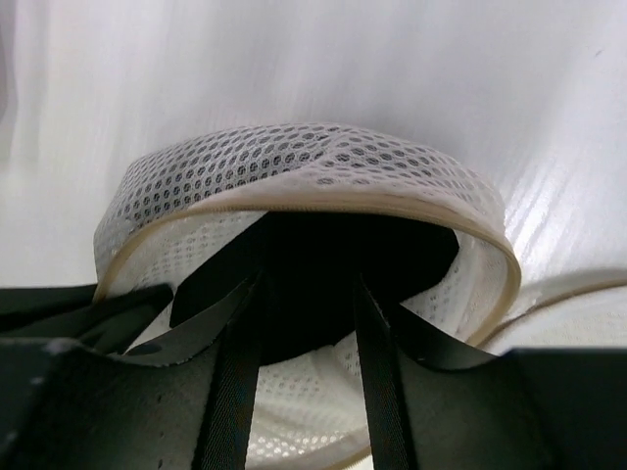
**Tell me the distance between the camera and point (x=61, y=164). Answer in m. Just the number.**
0.219

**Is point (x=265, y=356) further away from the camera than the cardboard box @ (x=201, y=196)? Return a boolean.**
No cardboard box in view.

**Locate the laundry bag with one point.**
(x=294, y=162)

